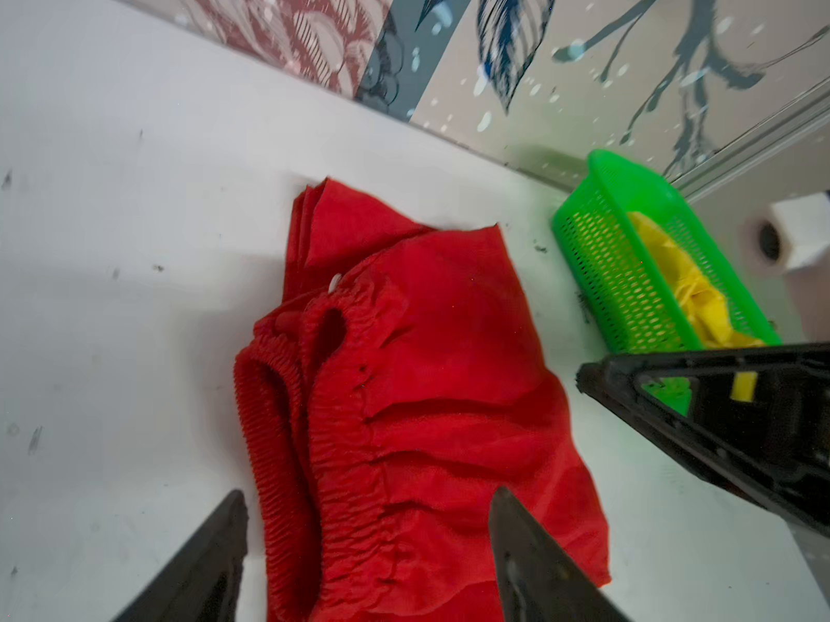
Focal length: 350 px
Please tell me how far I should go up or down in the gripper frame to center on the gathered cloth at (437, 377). Shift 7.8 cm down.
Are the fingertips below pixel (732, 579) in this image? No.
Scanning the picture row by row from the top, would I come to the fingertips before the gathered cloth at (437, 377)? No.
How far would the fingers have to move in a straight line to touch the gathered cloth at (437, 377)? I estimate 18.0 cm.
